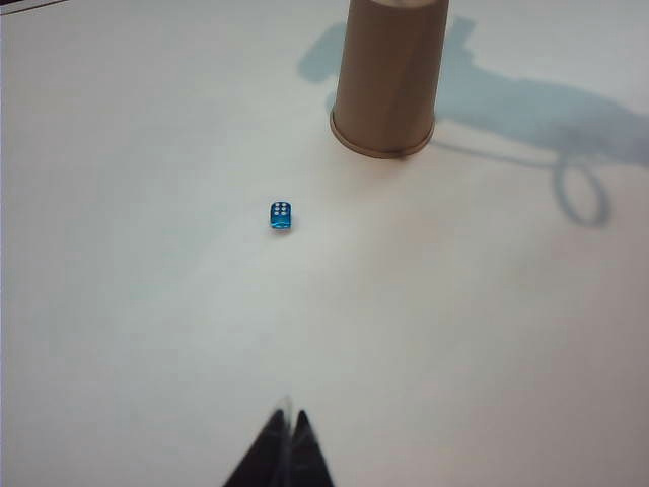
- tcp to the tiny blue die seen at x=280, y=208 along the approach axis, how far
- 6.9 inches
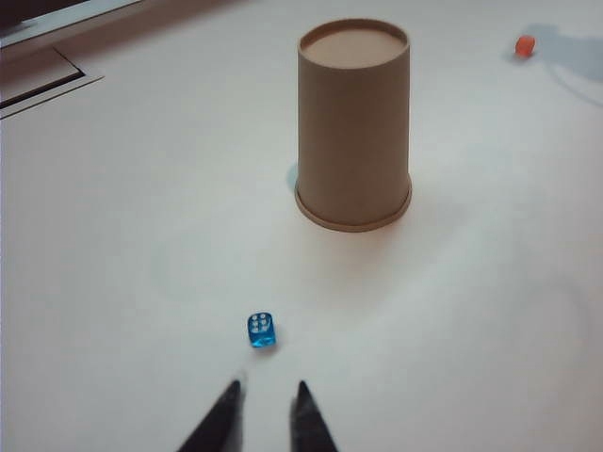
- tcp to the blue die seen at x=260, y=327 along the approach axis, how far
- 3.3 inches
